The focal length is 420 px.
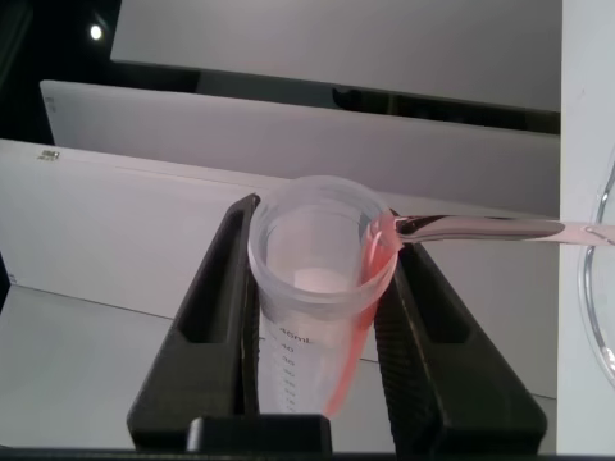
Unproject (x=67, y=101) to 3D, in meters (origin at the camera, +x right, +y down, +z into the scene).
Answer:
(-0.679, -0.365, 1.112)

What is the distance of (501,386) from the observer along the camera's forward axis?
7.2 centimetres

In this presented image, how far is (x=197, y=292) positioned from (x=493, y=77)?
5.037ft

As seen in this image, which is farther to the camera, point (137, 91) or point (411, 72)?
point (411, 72)

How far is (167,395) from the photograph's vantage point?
0.215 ft

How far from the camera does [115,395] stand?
3.282ft

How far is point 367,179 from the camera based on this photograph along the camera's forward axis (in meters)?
1.064

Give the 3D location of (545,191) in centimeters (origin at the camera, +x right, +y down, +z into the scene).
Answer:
(55.4, -9.2, 101.5)

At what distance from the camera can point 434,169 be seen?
103.4cm

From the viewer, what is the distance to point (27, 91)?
208.9cm

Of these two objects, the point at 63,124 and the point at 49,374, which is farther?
the point at 63,124

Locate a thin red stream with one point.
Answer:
[511, 231]

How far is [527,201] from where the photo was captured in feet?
3.368

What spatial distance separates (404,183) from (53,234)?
0.889 m

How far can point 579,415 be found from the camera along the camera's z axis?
0.892ft

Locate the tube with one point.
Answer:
(310, 295)

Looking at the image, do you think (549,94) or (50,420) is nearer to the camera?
(50,420)

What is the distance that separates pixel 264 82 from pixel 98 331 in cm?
99.2

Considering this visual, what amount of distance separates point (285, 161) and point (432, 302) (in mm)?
1011
